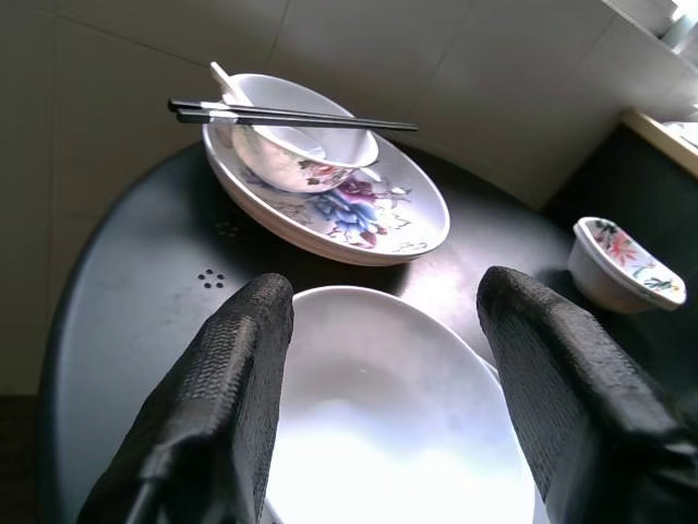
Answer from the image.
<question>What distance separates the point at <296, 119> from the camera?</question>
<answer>Approximately 322 mm.</answer>
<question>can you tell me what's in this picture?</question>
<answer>a gripper with two dark textured fingers is over a plain white dish on a dark round surface, with a floral plate holding a small bowl, a spoon and chopsticks behind it and another floral dish off to the right.</answer>
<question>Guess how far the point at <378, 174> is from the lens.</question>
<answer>Approximately 430 mm.</answer>
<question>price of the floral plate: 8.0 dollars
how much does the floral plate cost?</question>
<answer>8.0 dollars</answer>
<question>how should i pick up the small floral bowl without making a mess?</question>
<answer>take the chopsticks and spoon off first, then lift the bowl gently by its sides.</answer>
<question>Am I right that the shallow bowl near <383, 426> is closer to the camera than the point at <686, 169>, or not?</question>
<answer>Yes.</answer>
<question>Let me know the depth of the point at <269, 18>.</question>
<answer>Approximately 436 mm.</answer>
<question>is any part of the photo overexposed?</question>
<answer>yes, the lower part of the plain white dish</answer>
